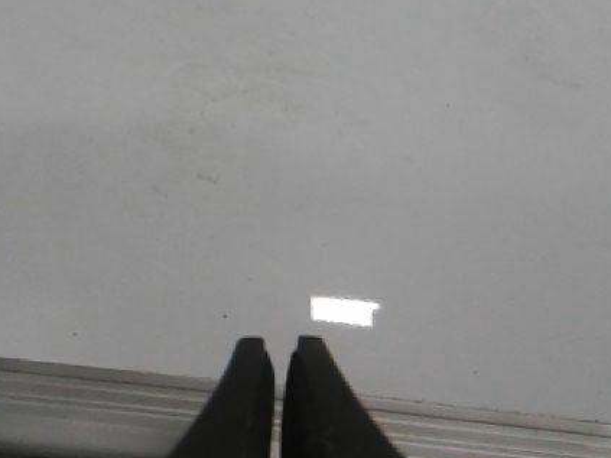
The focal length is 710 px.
The real-world distance between pixel [574, 364] and pixel [532, 61] is approximately three inches.
Going straight from pixel [543, 233] to pixel [119, 33] covers four inches.
Pixel [600, 392] lies at roughly seven inches from the camera.
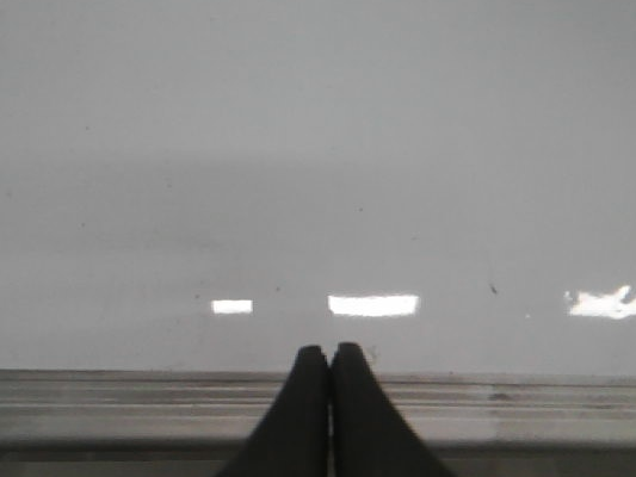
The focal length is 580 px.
The real-world distance between pixel [622, 303] and pixel [347, 19] is approximately five inches.
Going straight from pixel [68, 128] to pixel [494, 121] covers five inches.
Pixel [68, 128] lies at roughly seven inches from the camera.
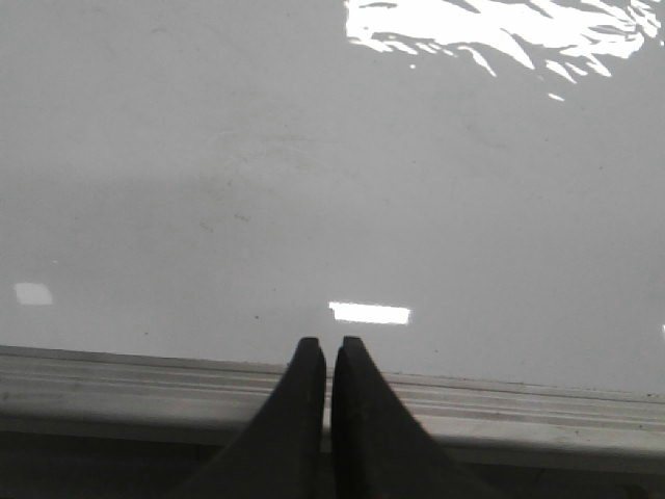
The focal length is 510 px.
The real-world distance between pixel [185, 272] and pixel [542, 70] is approximately six inches.
Going straight from pixel [14, 434] to pixel [362, 221] covers five inches.
Pixel [520, 443] lies at roughly seven inches from the camera.
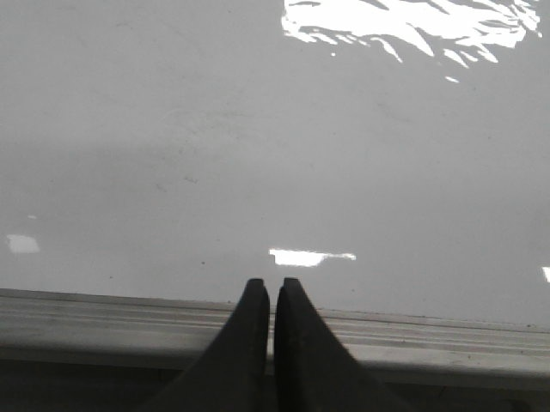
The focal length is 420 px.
The real-world distance between pixel [25, 74] and pixel [425, 157] is approximately six inches.
Going straight from pixel [200, 276] to pixel [391, 287] covers three inches.
Pixel [521, 45] lies at roughly seven inches from the camera.
